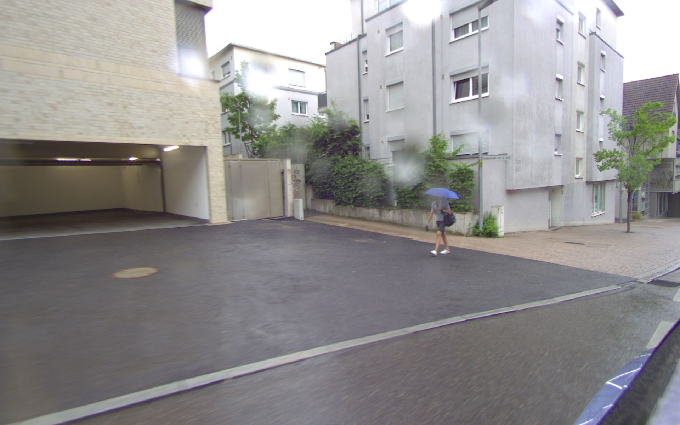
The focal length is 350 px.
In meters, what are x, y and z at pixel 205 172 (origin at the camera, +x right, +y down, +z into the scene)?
(-4.56, -1.20, 12.32)

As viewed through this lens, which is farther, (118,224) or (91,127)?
(118,224)

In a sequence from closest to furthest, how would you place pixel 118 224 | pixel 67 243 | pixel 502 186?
pixel 67 243 → pixel 118 224 → pixel 502 186

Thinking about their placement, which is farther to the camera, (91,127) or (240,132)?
(240,132)

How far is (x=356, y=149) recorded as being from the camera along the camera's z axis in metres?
18.7

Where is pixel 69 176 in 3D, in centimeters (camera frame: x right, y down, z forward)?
(-1491, -175, 1969)

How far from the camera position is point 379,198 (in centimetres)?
1649

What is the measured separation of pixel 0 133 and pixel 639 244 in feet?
66.3

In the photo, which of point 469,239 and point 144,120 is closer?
point 144,120

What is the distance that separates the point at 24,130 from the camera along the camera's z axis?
877 cm

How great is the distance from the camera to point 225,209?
1521 cm

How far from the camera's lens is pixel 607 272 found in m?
7.94

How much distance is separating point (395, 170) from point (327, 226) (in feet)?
12.6

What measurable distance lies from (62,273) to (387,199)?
42.3 feet

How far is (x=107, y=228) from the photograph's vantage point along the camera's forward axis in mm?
11170

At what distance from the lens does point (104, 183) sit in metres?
20.8

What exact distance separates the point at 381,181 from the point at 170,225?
361 inches

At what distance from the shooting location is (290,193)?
17.1m

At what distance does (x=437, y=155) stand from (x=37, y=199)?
67.8ft

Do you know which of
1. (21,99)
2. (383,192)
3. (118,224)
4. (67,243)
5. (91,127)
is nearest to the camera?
(67,243)

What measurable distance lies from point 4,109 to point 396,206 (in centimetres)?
1337

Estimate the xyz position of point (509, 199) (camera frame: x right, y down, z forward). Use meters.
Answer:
(7.48, -0.38, 15.16)

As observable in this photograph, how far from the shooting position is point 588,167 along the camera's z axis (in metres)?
22.4
